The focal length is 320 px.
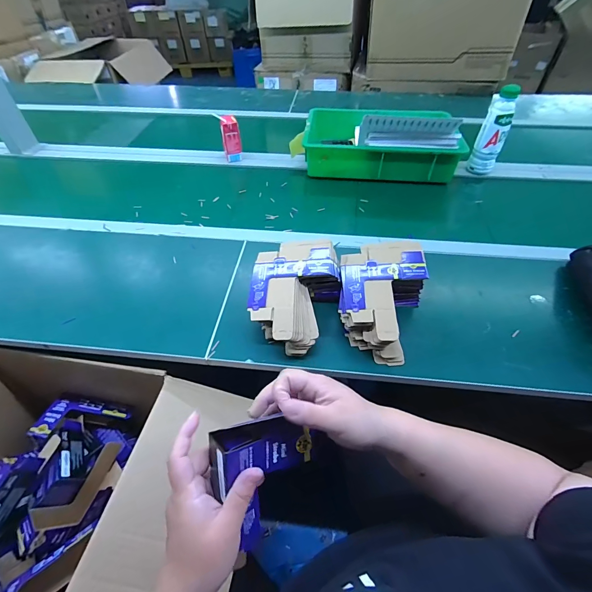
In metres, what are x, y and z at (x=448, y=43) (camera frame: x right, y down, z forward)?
(0.579, -0.957, 1.231)

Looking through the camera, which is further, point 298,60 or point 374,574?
point 298,60

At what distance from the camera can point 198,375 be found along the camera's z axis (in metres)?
0.56

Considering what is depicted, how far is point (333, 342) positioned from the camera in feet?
1.77

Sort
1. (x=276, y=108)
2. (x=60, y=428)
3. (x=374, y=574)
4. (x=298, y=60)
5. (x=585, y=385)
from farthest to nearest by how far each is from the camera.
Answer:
(x=298, y=60)
(x=276, y=108)
(x=60, y=428)
(x=585, y=385)
(x=374, y=574)

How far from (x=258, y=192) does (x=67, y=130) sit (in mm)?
956

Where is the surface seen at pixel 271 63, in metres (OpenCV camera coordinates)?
(-0.107, -1.037, 1.445)

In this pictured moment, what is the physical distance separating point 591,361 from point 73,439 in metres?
0.90

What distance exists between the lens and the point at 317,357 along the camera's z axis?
0.53 metres

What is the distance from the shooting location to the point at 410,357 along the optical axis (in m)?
0.51

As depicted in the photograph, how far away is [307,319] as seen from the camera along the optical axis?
52.2 cm

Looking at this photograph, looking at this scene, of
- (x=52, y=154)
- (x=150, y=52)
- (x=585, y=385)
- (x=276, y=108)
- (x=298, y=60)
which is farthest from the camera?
(x=150, y=52)

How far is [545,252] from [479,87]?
974 millimetres

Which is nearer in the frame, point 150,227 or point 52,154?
point 150,227

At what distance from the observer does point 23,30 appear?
162.9 centimetres

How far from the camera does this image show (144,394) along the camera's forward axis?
642 mm

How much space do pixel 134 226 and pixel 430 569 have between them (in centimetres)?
79.0

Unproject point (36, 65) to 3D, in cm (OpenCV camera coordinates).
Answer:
(-129.8, -115.4, 162.1)

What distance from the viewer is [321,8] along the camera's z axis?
1264mm

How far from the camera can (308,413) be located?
295mm

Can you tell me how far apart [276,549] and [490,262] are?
37.84 inches

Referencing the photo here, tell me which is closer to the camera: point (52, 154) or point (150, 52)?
point (52, 154)
